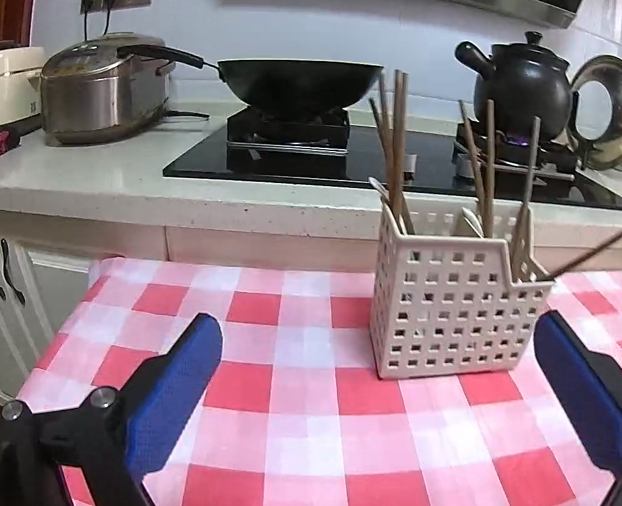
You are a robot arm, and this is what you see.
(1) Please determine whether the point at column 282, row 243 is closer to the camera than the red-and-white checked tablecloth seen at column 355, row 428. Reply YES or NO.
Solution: NO
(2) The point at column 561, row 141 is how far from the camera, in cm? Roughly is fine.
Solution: 89 centimetres
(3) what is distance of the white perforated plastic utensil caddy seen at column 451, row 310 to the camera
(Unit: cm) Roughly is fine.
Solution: 29 centimetres
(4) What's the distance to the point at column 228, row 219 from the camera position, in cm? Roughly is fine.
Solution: 44 centimetres
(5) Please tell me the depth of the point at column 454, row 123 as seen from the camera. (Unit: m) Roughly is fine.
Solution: 0.93 metres
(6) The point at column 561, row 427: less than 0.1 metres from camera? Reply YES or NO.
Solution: NO
